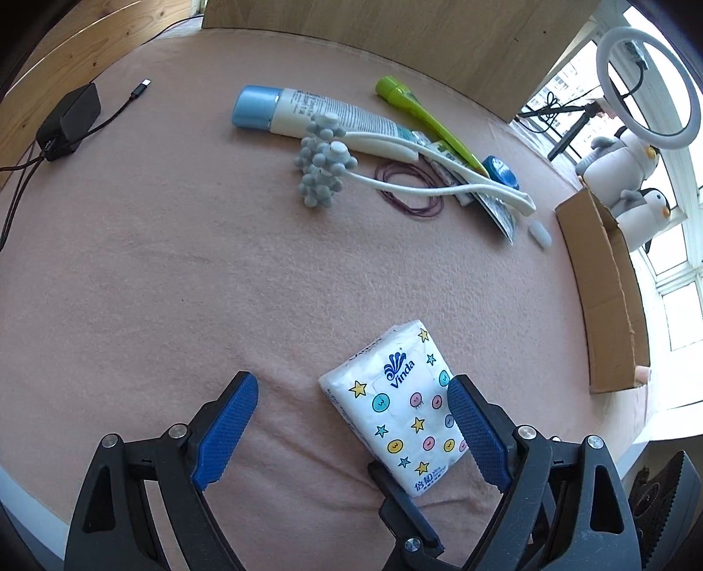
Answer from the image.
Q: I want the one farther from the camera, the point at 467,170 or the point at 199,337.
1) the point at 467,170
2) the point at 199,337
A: 1
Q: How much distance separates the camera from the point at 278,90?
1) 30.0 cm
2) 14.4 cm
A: 2
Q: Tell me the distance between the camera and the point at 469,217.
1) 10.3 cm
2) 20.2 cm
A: 2
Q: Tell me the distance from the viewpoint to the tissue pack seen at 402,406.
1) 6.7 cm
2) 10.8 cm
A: 2
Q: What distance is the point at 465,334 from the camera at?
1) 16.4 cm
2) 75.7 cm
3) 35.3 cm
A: 1
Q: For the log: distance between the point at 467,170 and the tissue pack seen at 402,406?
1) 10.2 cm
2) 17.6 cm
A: 2
